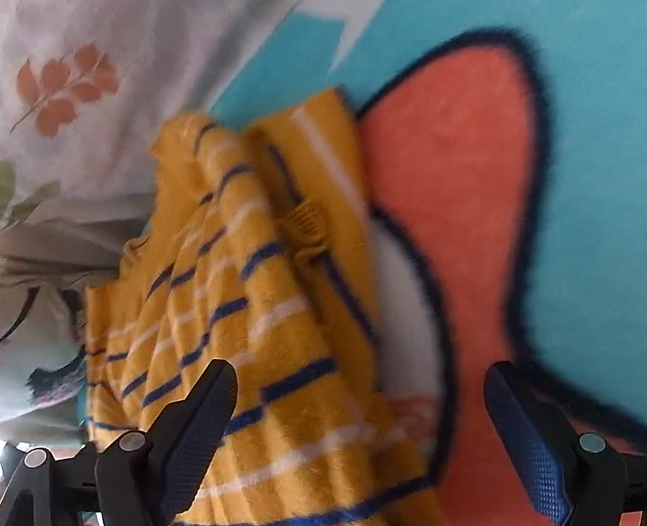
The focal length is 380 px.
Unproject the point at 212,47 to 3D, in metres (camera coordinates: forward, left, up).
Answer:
(0.218, 0.079, 0.146)

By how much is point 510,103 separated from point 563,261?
0.058 meters

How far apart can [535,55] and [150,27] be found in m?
0.214

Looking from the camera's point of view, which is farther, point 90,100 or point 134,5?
point 90,100

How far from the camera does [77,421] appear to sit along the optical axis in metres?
0.644

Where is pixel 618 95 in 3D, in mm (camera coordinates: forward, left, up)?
(83, -93, 54)

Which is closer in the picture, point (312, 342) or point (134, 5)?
point (312, 342)

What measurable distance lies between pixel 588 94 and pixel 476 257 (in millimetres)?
69

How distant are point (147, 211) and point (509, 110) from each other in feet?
1.165

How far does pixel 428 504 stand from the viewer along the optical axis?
0.343ft

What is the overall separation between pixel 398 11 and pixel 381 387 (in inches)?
6.76

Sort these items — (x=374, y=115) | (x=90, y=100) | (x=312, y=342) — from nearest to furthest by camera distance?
(x=312, y=342)
(x=374, y=115)
(x=90, y=100)

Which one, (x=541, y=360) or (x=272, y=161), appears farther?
(x=272, y=161)

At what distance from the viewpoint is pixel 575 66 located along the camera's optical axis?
93mm

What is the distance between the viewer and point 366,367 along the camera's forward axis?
12.8 centimetres

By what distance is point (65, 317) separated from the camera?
1.286 feet

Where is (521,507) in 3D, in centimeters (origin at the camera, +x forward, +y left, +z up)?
(9.2, -6.4, -8.3)

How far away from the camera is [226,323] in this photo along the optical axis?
0.146m

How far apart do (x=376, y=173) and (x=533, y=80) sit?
7.4cm

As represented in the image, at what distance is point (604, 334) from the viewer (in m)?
0.085

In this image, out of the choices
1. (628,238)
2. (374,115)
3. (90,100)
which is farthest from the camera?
(90,100)

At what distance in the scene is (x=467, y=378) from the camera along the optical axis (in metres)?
0.115

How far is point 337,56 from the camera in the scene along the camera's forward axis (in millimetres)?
177
